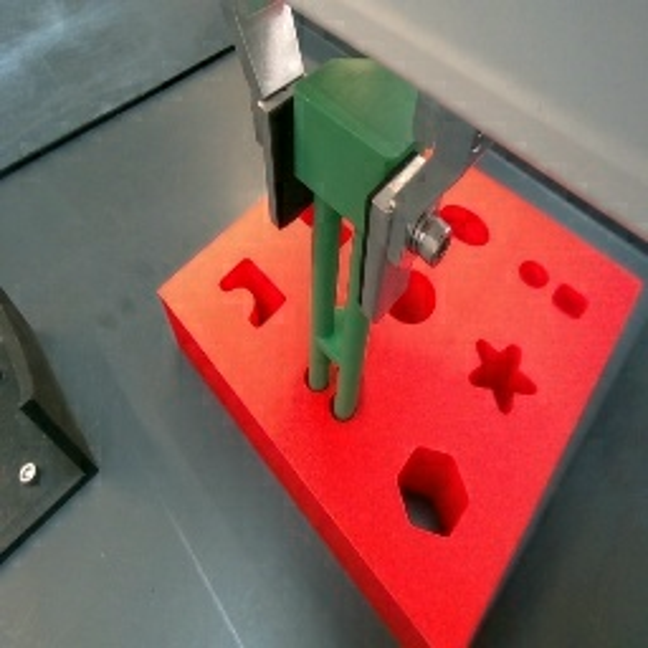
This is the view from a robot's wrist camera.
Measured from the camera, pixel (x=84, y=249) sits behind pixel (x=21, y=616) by 12.7 cm.
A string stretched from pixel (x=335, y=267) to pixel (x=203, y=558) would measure 15.4 cm.
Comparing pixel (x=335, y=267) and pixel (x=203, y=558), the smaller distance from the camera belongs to pixel (x=335, y=267).
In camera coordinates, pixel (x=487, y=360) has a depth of 24.3 cm.
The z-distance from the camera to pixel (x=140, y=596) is 22.1 cm.
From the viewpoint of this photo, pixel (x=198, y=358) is 26.0 cm away.
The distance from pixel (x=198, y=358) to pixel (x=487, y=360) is 18.4 cm.
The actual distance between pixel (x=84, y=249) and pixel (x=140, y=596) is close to 23.0 cm.
